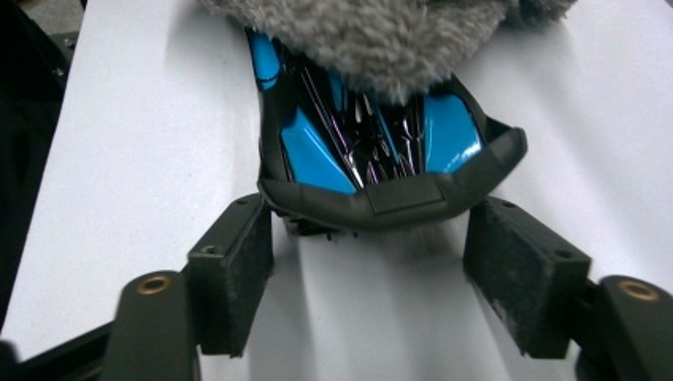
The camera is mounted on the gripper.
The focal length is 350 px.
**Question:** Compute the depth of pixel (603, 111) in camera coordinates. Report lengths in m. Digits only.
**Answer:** 0.131

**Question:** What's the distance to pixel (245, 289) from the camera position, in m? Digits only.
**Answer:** 0.071

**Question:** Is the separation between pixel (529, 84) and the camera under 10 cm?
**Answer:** No

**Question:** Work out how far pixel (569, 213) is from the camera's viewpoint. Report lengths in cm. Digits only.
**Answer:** 11.1

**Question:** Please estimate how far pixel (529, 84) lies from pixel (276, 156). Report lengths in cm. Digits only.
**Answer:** 11.4

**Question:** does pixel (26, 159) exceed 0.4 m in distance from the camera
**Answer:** No

